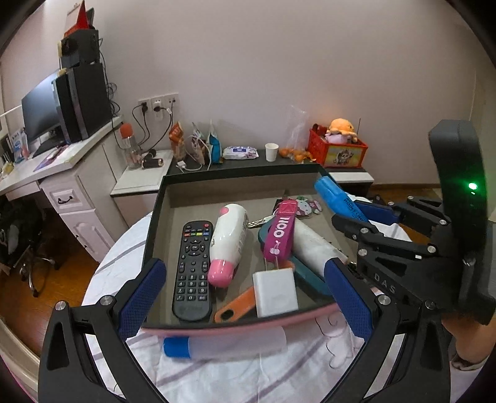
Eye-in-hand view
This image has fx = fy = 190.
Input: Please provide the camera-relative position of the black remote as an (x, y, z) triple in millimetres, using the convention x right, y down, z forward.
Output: [-61, 76, 218]
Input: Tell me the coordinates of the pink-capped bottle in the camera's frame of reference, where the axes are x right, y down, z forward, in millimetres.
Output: [-17, 46, 212]
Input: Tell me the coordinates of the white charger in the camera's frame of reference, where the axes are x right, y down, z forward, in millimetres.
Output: [31, 86, 169]
